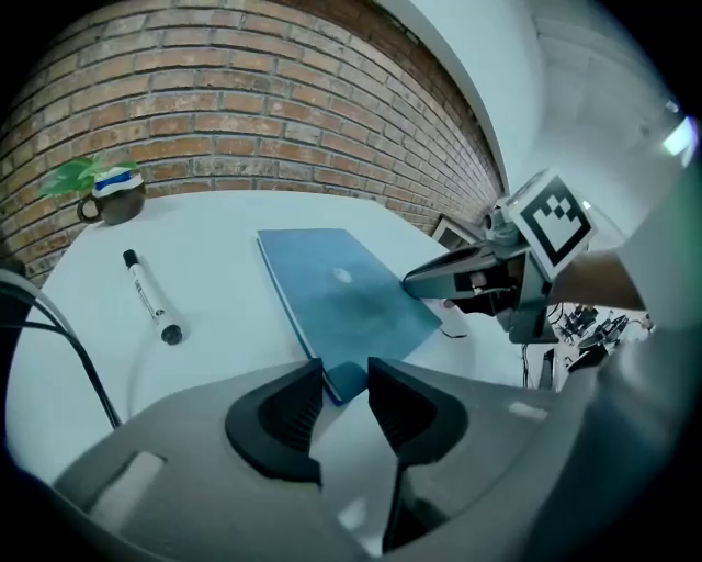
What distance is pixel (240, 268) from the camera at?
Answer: It's 0.160 m away.
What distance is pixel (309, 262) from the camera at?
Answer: It's 0.162 m away.
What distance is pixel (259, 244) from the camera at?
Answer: It's 0.199 m away.
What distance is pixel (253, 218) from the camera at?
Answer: It's 0.245 m away.
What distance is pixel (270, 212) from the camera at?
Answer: It's 0.277 m away.
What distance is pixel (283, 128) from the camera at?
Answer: It's 0.363 m away.
